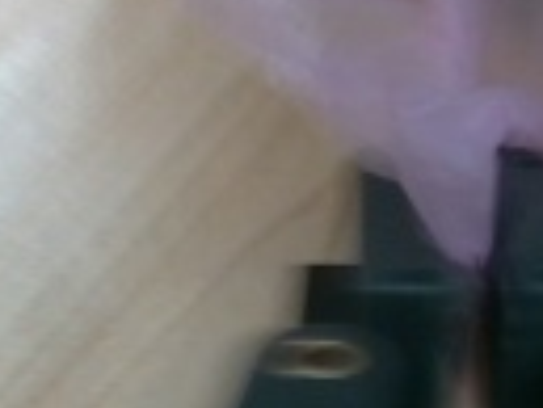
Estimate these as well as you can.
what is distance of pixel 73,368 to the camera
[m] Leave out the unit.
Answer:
0.112
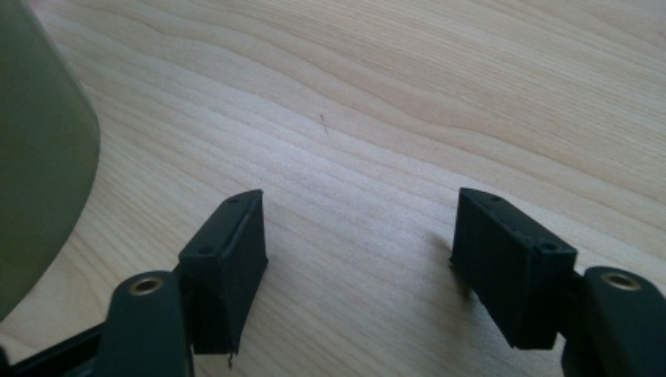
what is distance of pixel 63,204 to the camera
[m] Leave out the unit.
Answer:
0.106
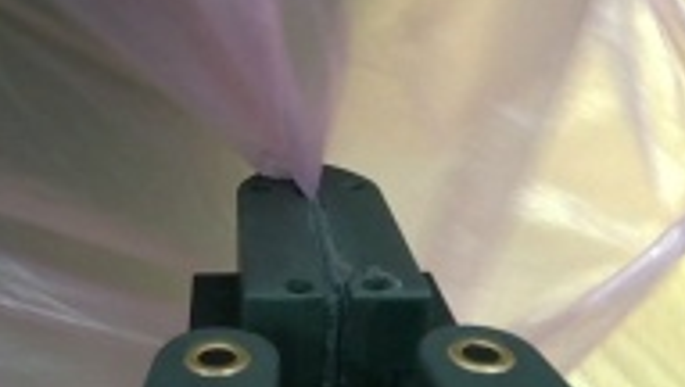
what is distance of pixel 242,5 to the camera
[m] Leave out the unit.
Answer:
0.110
